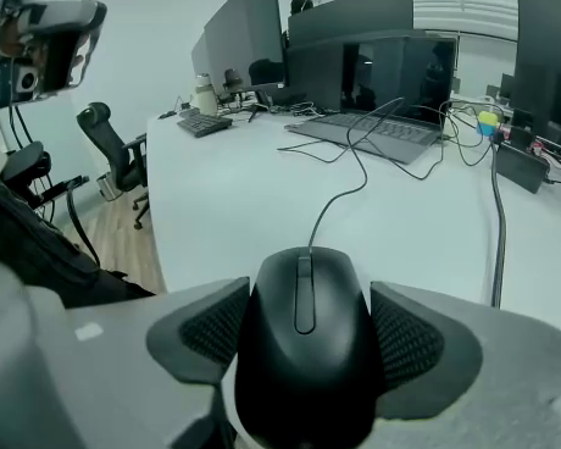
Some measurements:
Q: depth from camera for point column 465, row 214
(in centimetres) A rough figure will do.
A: 13
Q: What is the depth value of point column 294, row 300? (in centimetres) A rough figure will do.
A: 8
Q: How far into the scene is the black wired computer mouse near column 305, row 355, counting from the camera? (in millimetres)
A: 66
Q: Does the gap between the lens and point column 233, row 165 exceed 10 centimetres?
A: yes
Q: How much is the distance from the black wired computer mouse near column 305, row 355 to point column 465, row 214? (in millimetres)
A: 196
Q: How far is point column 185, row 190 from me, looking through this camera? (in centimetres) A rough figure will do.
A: 26
